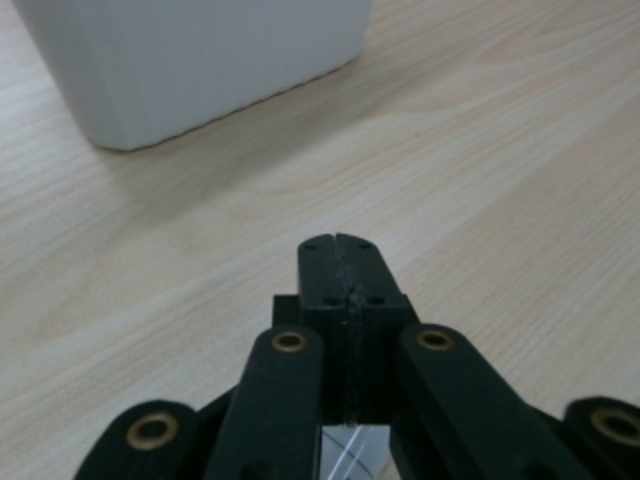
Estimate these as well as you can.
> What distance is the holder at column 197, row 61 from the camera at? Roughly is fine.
161 millimetres
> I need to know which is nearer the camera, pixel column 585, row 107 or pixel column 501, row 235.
pixel column 501, row 235
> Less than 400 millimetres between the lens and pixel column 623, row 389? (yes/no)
yes
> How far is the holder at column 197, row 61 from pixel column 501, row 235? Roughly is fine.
137 millimetres
